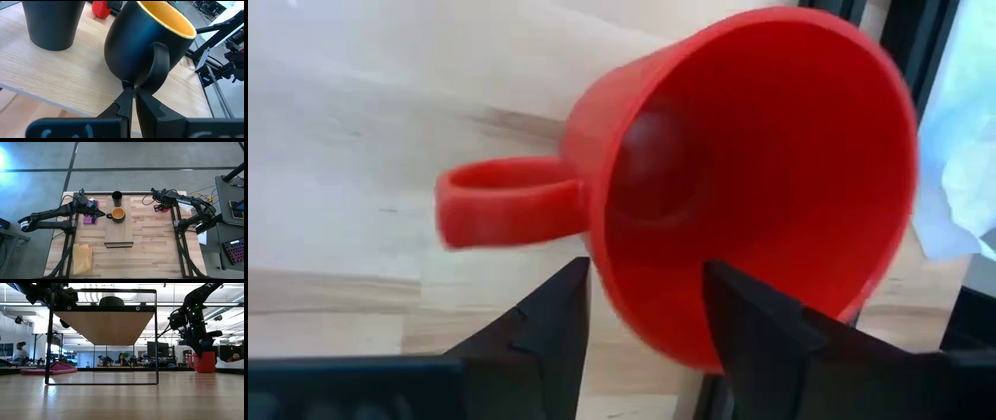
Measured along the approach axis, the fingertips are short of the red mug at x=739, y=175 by 5.8 centimetres.
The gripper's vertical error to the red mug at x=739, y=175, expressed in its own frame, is 1.4 centimetres up.
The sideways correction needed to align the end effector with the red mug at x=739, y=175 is 3.8 centimetres right.
